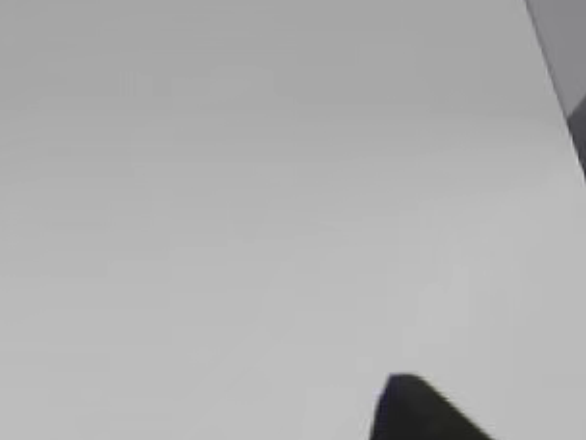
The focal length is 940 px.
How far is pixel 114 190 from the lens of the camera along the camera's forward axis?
385 mm

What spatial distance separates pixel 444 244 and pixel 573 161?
0.243ft

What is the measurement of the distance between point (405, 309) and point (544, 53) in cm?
14.8

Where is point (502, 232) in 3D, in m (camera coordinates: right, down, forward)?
(0.085, 0.006, 0.406)

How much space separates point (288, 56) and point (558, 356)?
170 millimetres

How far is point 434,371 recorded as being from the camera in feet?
1.223

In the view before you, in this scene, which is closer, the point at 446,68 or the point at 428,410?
the point at 428,410

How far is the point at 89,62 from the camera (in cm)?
41.2

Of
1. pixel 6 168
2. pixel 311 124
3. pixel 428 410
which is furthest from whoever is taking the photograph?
pixel 311 124

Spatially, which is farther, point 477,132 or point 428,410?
point 477,132

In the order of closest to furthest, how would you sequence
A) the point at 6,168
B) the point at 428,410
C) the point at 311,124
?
the point at 428,410 → the point at 6,168 → the point at 311,124

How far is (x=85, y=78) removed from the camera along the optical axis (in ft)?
1.337

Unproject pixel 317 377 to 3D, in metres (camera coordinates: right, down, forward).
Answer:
(0.009, 0.060, 0.363)

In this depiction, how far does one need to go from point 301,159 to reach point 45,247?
0.376 feet

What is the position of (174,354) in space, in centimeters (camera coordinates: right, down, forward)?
(-4.5, 5.1, 35.7)

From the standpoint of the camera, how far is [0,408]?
1.101ft

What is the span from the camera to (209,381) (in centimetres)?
35.4

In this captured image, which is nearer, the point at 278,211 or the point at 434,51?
the point at 278,211

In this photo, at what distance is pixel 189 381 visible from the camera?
0.353 meters

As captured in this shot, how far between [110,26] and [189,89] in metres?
0.048

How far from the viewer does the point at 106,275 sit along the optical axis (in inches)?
14.44

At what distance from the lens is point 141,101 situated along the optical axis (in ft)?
1.335

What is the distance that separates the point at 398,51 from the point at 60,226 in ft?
0.571
